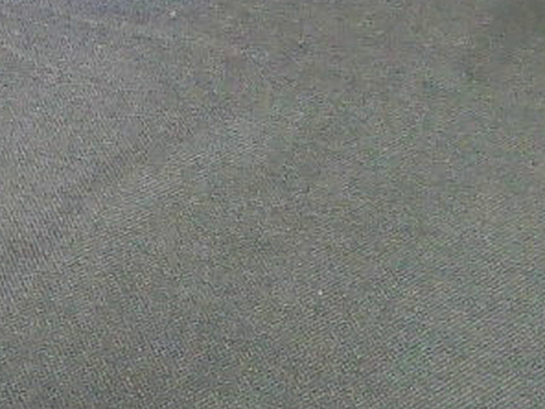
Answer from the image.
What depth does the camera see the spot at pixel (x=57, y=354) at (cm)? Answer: 37.1 cm
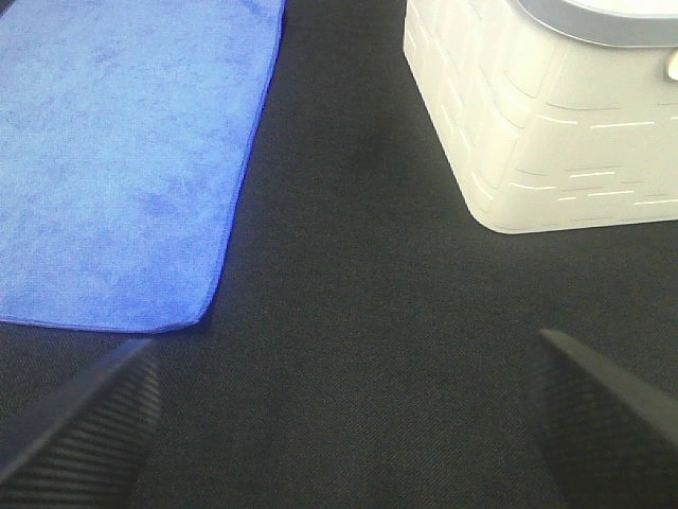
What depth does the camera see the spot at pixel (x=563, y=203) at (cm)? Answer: 39.8 cm
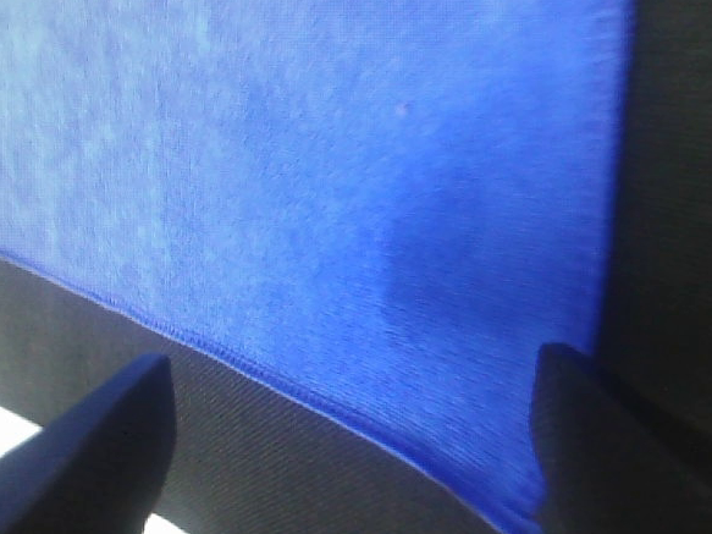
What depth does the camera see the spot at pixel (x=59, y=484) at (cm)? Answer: 7.7 cm
